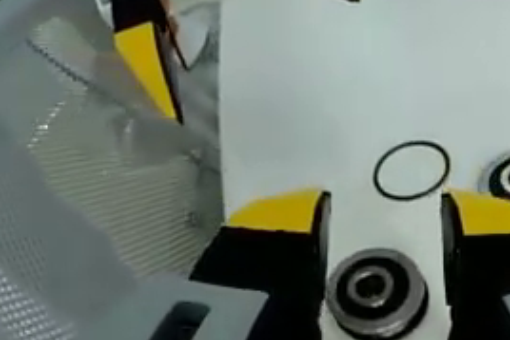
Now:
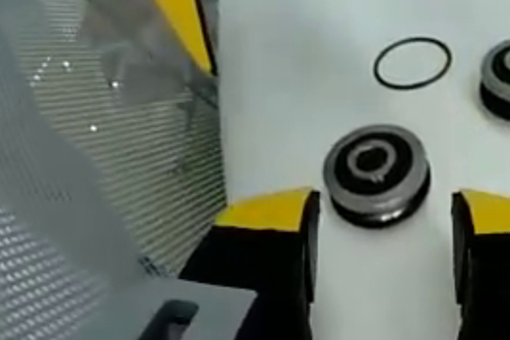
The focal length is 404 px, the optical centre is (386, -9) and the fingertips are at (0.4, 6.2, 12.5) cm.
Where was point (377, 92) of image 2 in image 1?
[378, 202]
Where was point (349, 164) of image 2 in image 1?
[349, 290]
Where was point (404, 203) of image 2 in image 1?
[404, 323]
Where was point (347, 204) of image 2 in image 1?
[351, 326]
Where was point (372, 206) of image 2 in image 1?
[374, 328]
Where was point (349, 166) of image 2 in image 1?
[349, 292]
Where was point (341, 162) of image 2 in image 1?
[342, 288]
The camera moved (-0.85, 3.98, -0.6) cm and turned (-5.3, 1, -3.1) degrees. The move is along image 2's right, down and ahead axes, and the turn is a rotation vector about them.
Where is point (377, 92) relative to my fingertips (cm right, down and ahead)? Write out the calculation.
In image 1: (378, 202)
Lens distortion: too large to triangulate
Depth ~ 20.6 cm
Right of the camera = (x - centre x) * depth / focal length = (377 - 386) * 20.6 / 404 = -0.5 cm
Down from the camera = (y - centre y) * depth / focal length = (92 - (-9)) * 20.6 / 404 = 5.2 cm
From the fingertips = (right, down, depth) - fingertips = (-0.5, 5.2, 20.6) - (0.4, 6.2, 12.5) = (-0.9, -1.0, 8.1) cm
Between the fingers? no
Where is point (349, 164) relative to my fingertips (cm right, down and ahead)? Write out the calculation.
In image 1: (349, 290)
Lens distortion: too large to triangulate
Depth ~ 14.8 cm
Right of the camera ~ -1.5 cm
Down from the camera ~ 6.8 cm
From the fingertips = (right, down, depth) - fingertips = (-1.5, 6.8, 14.8) - (0.4, 6.2, 12.5) = (-1.9, 0.6, 2.3) cm
Between the fingers? no
